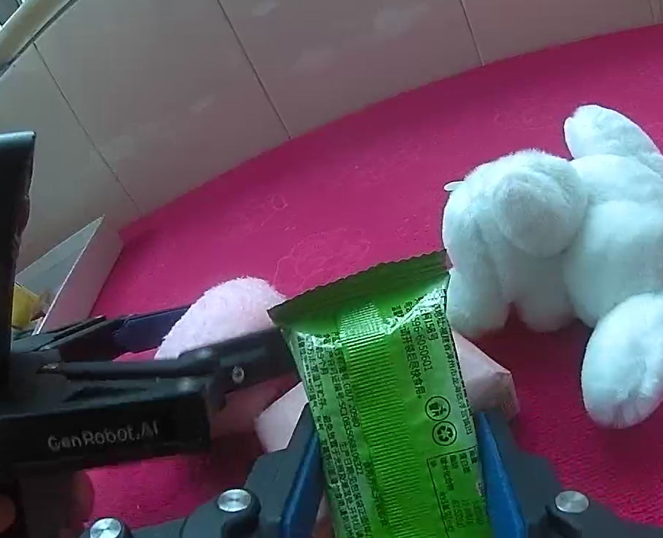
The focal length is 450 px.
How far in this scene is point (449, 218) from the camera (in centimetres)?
14.3

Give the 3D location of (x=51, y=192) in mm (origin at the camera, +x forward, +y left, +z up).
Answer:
(469, 348, 98)

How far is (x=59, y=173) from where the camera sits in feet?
1.488

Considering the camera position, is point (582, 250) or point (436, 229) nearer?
point (582, 250)

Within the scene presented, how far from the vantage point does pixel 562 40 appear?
0.349m

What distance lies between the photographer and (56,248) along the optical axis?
448 millimetres

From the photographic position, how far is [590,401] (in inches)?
3.91

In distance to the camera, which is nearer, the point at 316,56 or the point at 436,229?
the point at 436,229

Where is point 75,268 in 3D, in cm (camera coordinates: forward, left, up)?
(35.2, 22.9, 0.5)

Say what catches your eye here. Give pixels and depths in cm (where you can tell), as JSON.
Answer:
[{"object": "white plush bunny", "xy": [576, 237], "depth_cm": 11.6}, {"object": "pink toy", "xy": [235, 303], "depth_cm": 17.4}, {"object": "white box", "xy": [73, 265]}, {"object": "green snack packet", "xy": [395, 389], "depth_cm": 10.6}]

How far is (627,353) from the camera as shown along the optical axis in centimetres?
9.4

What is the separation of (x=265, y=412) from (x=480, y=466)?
0.248 feet

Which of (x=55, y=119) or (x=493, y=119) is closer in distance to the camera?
(x=493, y=119)

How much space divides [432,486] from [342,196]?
221 mm

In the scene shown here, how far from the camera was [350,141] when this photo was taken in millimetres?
359

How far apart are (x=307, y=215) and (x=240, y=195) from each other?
0.110m

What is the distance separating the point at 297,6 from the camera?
13.86 inches

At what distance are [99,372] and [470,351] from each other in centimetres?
11.3
